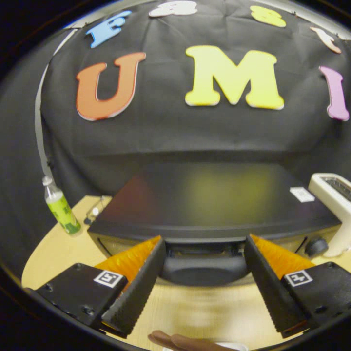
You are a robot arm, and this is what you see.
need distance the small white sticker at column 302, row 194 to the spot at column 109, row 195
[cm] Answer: 63.8
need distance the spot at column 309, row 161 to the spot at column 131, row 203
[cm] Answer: 63.1
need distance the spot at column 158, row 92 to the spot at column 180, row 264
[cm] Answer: 53.0
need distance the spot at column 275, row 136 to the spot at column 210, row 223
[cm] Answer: 46.0
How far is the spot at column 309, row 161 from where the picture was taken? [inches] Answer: 17.8
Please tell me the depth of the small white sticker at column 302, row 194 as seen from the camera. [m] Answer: 0.181
